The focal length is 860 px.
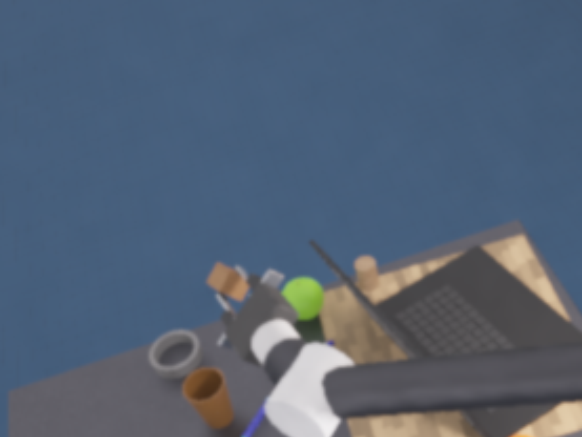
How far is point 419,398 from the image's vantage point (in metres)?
0.83

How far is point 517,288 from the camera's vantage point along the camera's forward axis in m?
1.46

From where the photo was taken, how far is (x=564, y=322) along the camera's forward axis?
1381 mm

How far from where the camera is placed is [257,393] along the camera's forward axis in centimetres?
143.5

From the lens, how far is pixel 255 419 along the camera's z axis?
54.45 inches

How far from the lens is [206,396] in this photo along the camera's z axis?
1415mm

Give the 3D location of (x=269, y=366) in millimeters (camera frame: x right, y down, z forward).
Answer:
(-23, 165, 949)

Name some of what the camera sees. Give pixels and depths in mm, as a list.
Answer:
- cup [204, 387]: 1406 mm

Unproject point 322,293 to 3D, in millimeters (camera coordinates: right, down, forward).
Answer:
(56, 132, 1516)

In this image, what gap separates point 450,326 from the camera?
4.686 ft

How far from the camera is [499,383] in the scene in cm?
79.8
